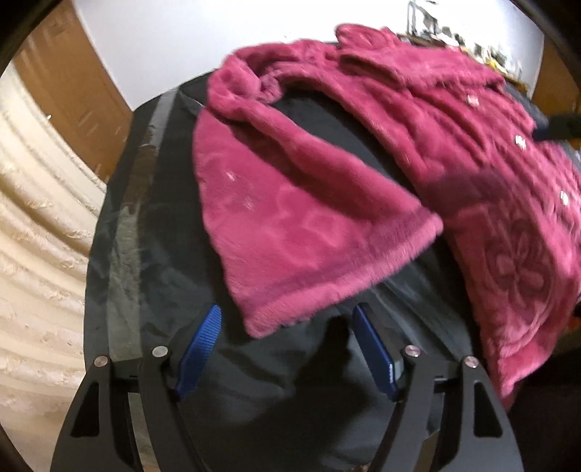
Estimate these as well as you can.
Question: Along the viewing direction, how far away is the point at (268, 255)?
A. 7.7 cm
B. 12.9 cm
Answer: B.

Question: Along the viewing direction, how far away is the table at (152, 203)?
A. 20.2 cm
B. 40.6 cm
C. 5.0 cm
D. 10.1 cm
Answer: A.

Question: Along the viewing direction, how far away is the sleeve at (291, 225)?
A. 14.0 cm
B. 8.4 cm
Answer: A.

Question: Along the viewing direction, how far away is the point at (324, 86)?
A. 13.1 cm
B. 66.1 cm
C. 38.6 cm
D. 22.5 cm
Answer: D.

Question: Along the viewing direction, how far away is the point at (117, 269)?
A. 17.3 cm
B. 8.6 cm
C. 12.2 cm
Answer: A.

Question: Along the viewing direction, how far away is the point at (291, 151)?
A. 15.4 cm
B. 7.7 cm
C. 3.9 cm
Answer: A.

